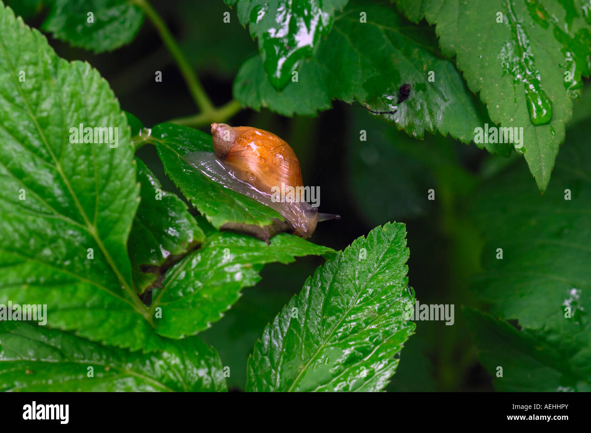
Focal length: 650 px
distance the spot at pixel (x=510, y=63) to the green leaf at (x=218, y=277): 5.7 centimetres
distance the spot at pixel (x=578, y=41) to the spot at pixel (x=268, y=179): 5.6 centimetres
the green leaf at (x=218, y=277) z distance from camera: 9.3 centimetres
